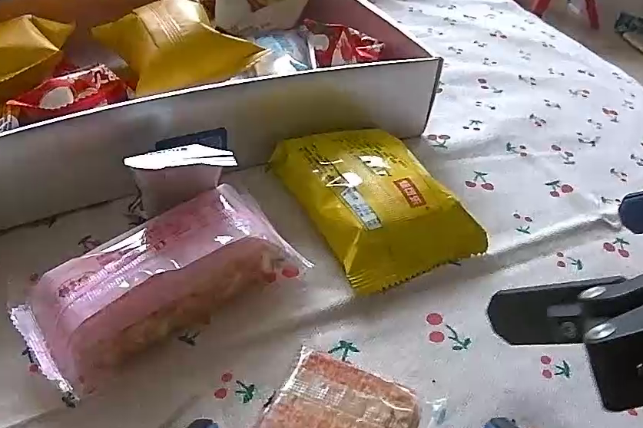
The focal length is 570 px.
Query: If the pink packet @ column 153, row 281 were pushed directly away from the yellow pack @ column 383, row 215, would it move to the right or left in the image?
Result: Left
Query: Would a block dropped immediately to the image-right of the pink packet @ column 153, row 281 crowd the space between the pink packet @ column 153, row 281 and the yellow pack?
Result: Yes
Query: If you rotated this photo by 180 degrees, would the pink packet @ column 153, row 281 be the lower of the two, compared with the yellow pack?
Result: No
